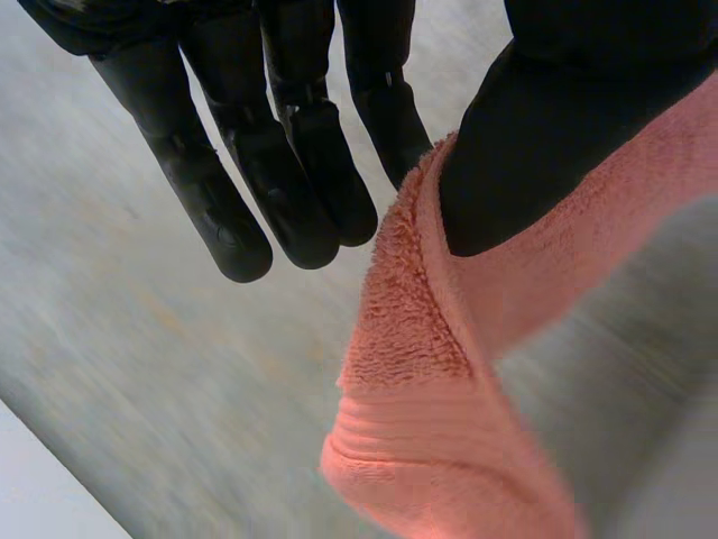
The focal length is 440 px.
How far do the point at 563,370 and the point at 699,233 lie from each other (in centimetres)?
26.5

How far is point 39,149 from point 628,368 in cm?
88.6

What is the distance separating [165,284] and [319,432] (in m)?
0.290

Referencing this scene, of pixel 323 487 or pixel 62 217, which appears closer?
pixel 323 487

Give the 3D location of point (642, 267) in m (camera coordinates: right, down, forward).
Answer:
(0.374, -0.007, 0.579)

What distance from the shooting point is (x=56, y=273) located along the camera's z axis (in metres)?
0.619

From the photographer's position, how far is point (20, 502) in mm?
484

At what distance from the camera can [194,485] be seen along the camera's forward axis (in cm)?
55.5

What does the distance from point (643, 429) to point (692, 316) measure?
0.528 feet

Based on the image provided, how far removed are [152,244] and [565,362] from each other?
581mm

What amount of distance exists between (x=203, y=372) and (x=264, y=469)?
0.486 feet

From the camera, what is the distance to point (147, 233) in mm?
622

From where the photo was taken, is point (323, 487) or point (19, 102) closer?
point (323, 487)

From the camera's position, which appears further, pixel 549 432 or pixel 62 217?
pixel 62 217

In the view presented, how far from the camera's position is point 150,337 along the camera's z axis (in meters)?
0.594

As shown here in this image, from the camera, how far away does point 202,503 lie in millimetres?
550

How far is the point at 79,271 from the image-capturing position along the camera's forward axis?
24.30 inches

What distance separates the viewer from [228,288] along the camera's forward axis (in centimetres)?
60.1

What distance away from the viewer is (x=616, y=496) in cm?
52.8

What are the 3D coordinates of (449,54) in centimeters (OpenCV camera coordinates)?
(13.3, -32.7, 65.4)

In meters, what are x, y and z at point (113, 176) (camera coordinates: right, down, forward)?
(-0.361, -0.142, 0.642)
